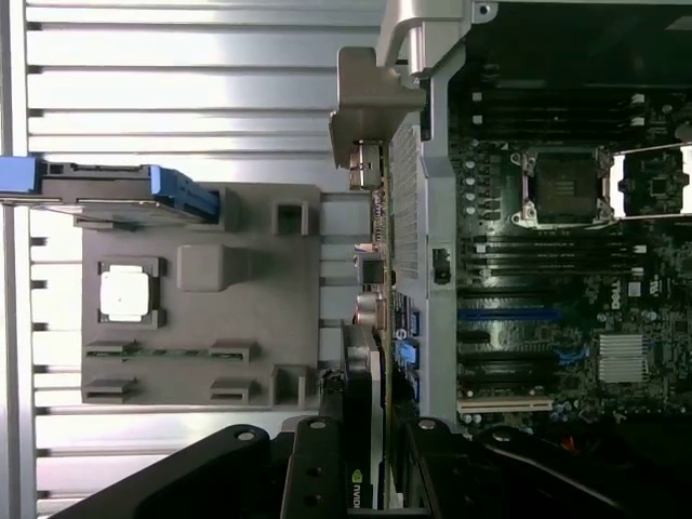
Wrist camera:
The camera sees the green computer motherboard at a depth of 39 cm.
